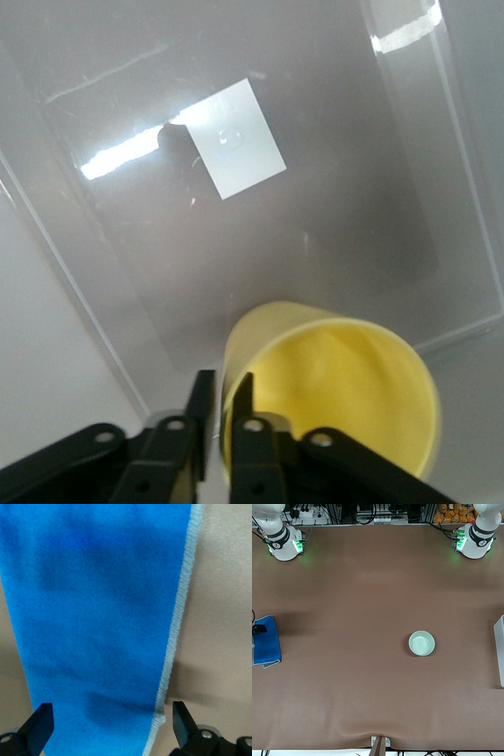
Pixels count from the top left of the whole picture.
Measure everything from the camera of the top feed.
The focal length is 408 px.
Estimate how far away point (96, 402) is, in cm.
20.1
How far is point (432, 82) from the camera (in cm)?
19.1
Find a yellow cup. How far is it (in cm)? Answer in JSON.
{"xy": [336, 383], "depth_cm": 20.2}
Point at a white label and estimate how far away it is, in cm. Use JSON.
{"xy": [237, 140], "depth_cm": 19.4}
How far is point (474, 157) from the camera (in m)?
0.200
